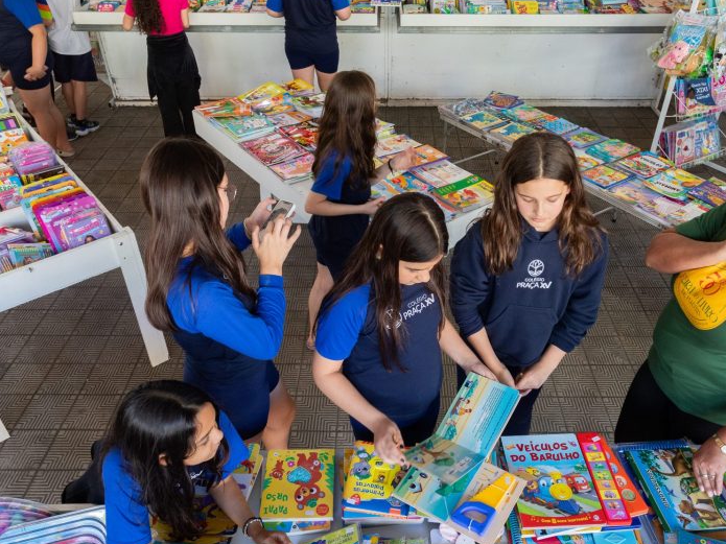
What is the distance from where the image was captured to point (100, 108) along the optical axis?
21.2ft

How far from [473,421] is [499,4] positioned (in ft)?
16.4

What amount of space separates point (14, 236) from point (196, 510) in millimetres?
1955

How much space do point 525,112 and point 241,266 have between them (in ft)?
9.86

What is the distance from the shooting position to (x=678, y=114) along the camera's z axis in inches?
183

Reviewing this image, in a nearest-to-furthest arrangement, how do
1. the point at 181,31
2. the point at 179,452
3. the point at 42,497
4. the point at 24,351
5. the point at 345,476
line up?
the point at 179,452 → the point at 345,476 → the point at 42,497 → the point at 24,351 → the point at 181,31

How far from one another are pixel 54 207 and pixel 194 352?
148cm

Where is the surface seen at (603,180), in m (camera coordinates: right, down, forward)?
(1.47, -0.56, 3.54)

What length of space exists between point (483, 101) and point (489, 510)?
362 centimetres

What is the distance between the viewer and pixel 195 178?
1.78 metres

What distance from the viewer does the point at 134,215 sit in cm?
468

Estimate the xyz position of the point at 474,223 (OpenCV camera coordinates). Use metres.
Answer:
(0.38, -0.16, 1.97)

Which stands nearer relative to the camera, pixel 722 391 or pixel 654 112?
pixel 722 391

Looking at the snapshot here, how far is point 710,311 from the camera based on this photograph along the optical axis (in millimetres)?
1652

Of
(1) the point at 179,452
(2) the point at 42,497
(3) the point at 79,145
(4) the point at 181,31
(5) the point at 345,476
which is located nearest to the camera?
(1) the point at 179,452

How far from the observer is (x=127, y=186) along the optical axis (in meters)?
5.07

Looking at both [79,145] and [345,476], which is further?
[79,145]

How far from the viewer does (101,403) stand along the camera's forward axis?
126 inches

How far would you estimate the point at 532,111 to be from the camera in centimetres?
429

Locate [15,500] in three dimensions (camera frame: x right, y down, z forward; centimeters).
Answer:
(-96, 63, 170)

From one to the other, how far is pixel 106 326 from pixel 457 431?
279 cm

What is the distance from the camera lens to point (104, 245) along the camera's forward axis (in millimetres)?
2944

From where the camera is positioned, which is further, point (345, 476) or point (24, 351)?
point (24, 351)
